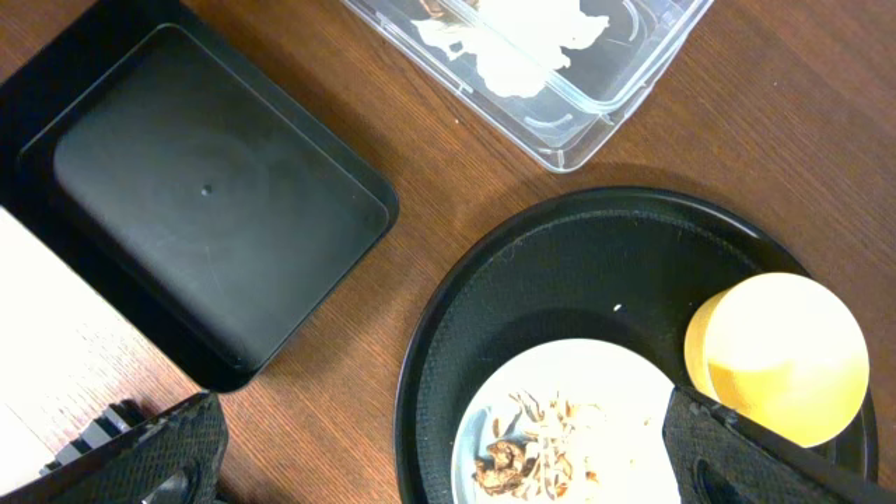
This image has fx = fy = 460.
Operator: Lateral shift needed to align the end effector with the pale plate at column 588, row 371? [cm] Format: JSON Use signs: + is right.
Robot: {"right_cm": 10.7}
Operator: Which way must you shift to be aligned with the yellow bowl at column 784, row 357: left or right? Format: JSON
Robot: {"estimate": "right"}
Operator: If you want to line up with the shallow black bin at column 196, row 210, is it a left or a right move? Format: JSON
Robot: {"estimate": "left"}
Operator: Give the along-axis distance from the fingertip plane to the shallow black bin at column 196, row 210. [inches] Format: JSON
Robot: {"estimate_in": 10.1}
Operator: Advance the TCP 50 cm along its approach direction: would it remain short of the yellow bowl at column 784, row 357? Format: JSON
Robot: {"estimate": false}
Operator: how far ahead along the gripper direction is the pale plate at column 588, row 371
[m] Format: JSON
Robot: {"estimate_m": 0.200}
